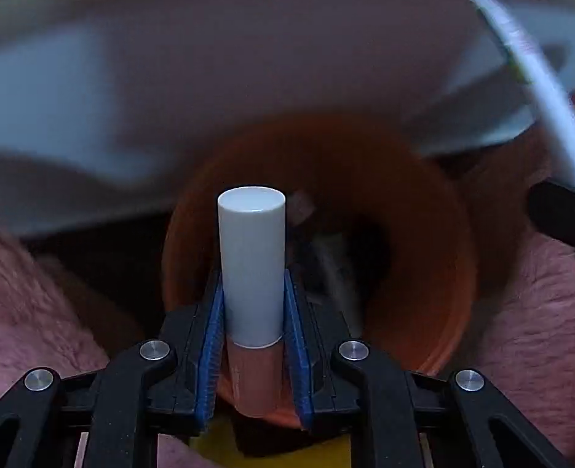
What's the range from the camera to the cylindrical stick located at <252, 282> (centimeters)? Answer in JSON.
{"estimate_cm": 10.3}
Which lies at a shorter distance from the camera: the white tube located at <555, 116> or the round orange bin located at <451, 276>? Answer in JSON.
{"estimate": "white tube"}
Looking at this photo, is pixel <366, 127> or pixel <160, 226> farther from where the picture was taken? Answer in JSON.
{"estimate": "pixel <160, 226>"}
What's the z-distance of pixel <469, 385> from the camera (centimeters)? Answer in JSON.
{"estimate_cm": 6.9}
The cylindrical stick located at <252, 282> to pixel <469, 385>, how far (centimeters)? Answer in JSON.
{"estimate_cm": 6.2}
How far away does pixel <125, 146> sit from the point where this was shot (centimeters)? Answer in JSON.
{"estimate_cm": 25.1}
